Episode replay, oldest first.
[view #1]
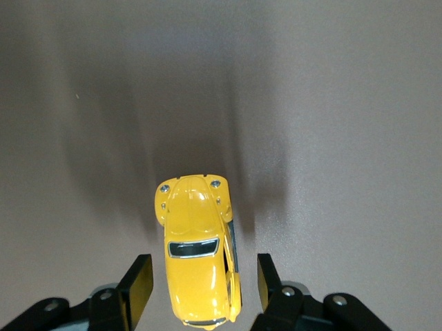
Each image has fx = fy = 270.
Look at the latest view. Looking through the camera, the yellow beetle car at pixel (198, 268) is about 137 mm away.
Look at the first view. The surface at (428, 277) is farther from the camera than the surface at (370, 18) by 27 mm.
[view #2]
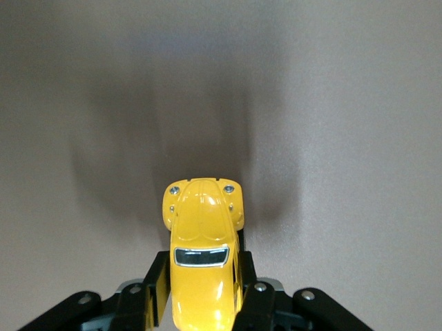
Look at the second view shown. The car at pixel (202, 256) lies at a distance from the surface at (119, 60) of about 124 mm.
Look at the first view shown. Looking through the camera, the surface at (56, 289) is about 195 mm away.
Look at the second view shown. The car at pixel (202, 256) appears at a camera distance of 136 mm.
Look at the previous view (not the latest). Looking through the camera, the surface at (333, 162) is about 172 mm away.
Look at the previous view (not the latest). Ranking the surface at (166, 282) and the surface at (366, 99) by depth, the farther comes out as the surface at (166, 282).
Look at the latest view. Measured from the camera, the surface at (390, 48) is 149 mm away.
